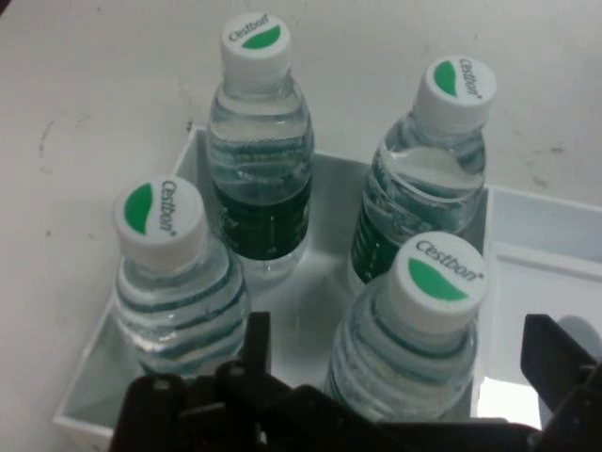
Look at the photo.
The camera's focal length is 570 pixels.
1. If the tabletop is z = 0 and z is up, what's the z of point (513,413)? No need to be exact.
It's 0.08 m up.
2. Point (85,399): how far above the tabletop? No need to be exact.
It's 0.06 m up.
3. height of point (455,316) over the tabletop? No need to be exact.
It's 0.19 m up.
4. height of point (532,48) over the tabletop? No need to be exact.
It's 0.00 m up.
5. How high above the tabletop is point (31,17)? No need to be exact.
It's 0.00 m up.
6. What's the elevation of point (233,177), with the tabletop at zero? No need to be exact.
It's 0.11 m up.
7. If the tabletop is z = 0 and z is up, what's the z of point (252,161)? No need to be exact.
Its height is 0.13 m.
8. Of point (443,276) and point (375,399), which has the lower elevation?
Point (375,399) is lower.
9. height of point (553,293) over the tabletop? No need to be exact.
It's 0.08 m up.
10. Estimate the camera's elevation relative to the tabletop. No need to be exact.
The camera is at 0.36 m.
